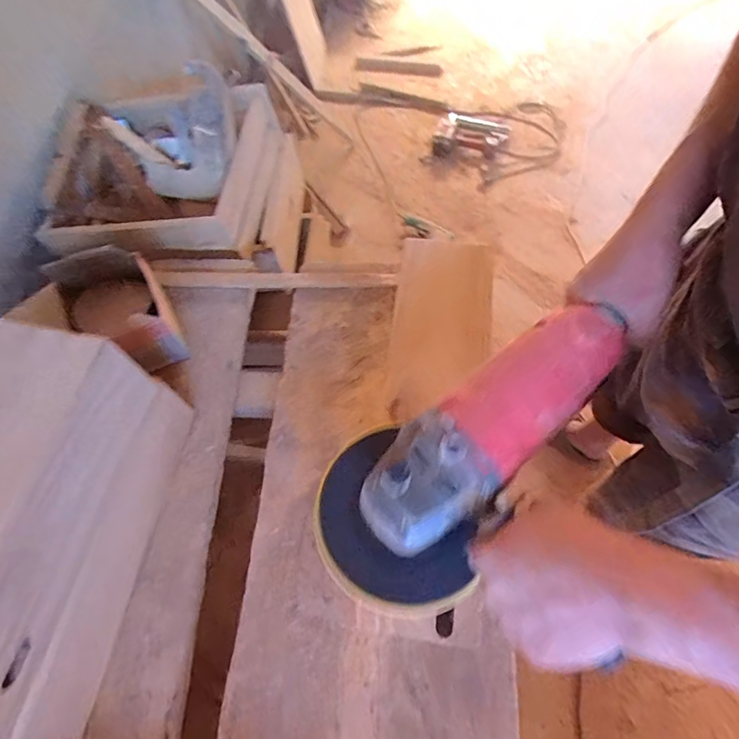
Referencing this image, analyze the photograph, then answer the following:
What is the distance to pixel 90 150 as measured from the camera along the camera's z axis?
0.778 meters

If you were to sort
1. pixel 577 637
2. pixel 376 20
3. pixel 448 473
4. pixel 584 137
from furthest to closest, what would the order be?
pixel 376 20, pixel 584 137, pixel 448 473, pixel 577 637

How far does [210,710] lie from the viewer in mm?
1037

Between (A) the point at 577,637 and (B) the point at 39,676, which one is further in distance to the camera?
(B) the point at 39,676

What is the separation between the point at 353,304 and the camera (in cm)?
69.3

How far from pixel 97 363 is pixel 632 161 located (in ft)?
6.515

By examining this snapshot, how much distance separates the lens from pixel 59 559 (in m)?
0.409

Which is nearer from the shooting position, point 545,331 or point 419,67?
point 545,331

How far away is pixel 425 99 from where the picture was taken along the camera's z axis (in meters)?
1.813

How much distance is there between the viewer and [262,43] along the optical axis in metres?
1.451

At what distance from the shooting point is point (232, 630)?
1.154 m

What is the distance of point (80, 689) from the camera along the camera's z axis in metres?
0.453

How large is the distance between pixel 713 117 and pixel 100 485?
0.618 meters

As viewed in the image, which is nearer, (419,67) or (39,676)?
(39,676)

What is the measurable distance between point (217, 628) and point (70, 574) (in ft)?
2.806

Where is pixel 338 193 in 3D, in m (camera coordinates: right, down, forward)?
(-0.109, -0.610, 1.567)

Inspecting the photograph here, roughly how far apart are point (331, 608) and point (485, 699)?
0.185 meters

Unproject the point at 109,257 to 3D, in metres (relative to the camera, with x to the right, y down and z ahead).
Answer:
(-0.334, -0.143, 0.583)

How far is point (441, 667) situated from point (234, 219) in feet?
2.315

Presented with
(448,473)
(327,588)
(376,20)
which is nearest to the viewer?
(448,473)

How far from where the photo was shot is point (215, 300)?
27.62 inches

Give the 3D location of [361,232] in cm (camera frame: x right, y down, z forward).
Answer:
(-2.8, -48.6, 160.9)

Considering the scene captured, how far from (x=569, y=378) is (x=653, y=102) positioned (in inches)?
81.85
